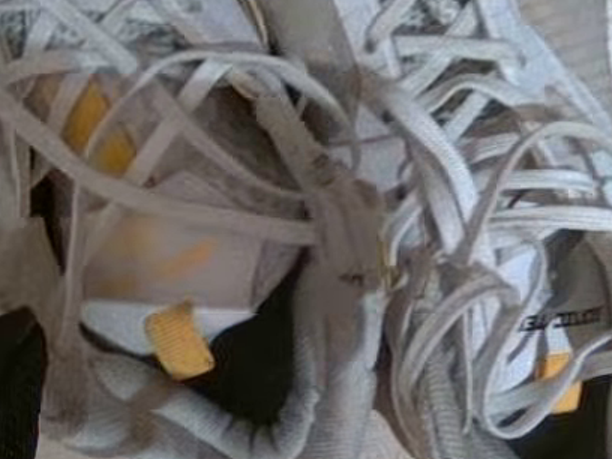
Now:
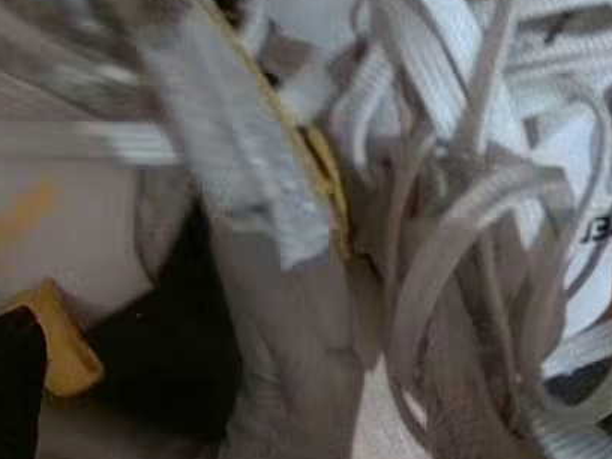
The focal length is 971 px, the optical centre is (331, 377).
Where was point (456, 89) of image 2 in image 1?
[459, 226]
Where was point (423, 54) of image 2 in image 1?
[442, 203]
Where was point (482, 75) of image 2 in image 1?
[476, 220]
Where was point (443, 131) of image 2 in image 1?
[447, 249]
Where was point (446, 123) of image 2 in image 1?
[450, 245]
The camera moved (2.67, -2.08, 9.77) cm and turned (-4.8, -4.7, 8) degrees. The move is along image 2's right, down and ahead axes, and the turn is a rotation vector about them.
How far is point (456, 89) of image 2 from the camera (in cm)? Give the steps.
Same point in image 1: (459, 226)
Lens distortion: small
With the camera's turn undone = (459, 226) rotated by (4.8, 4.7, -8) degrees = (515, 116)
Parallax in x = 515 − 456 = 59 px
Pixels from centre = 515 − 331 = 184 px
Depth = (focal length × move right − pixels from centre × move ahead) / parallax = (971 × 2.67 − 184 × 9.77) / 59 = (2592.57 − 1797.68) / 59 = 794.89 / 59 = 13.5 cm
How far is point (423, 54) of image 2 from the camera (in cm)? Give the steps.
Same point in image 1: (442, 203)
Lens distortion: small
With the camera's turn undone = (442, 203) rotated by (4.8, 4.7, -8) degrees = (494, 95)
Parallax in x = 494 − 423 = 71 px
Pixels from centre = 494 − 331 = 163 px
Depth = (focal length × move right − pixels from centre × move ahead) / parallax = (971 × 2.67 − 163 × 9.77) / 71 = (2592.57 − 1592.51) / 71 = 1000.06 / 71 = 14.1 cm
